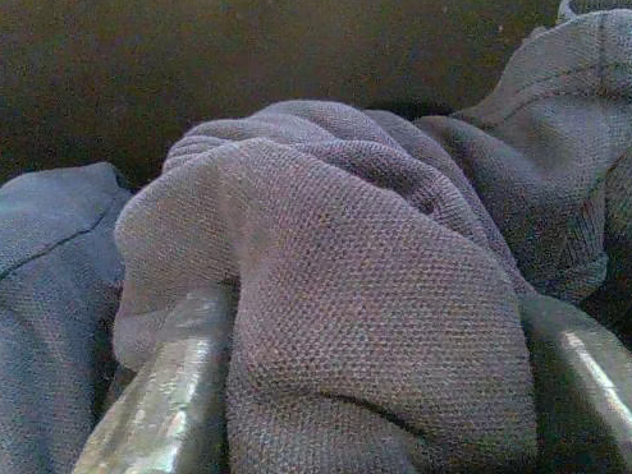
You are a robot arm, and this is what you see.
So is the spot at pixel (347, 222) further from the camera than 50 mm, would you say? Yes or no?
Yes
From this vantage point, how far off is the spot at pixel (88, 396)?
120 mm
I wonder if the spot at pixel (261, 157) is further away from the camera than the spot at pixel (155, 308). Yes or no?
No
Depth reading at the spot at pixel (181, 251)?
105 mm
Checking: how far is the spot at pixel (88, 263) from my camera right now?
145 mm
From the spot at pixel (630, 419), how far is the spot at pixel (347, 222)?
43 mm
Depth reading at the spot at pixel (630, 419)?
59 mm
